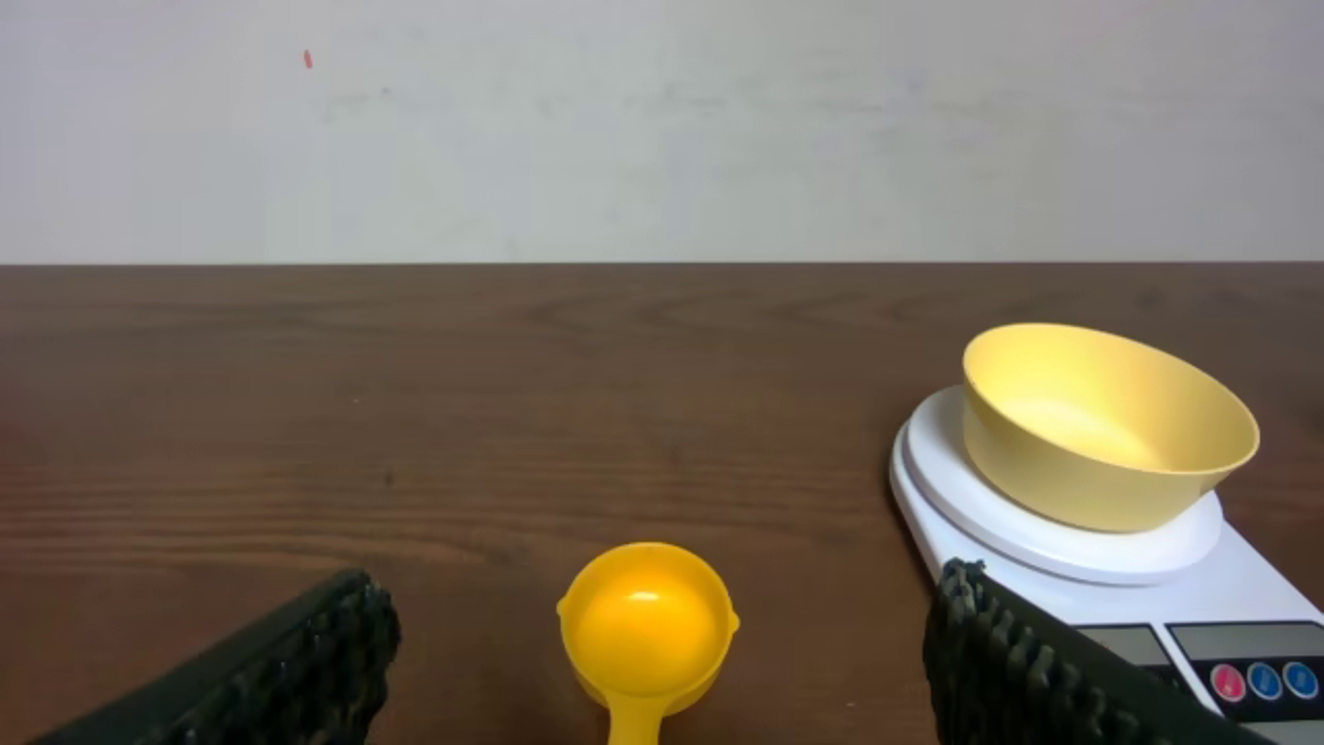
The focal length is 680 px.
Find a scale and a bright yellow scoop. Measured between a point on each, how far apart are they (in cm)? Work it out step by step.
Scale: at (1169, 590), depth ≈ 27.9 cm
Bright yellow scoop: at (650, 621), depth ≈ 27.1 cm
Difference across the image ≈ 21.8 cm
Depth difference = 27.9 - 27.1 = 0.8 cm
Total distance = √(difference across the image² + depth difference²) = √(21.8² + 0.8²) = 21.8 cm
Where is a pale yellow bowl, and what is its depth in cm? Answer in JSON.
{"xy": [1109, 433], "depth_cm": 33.9}
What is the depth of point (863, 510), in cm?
34.7
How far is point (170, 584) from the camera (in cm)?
29.0
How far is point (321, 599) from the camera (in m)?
0.08
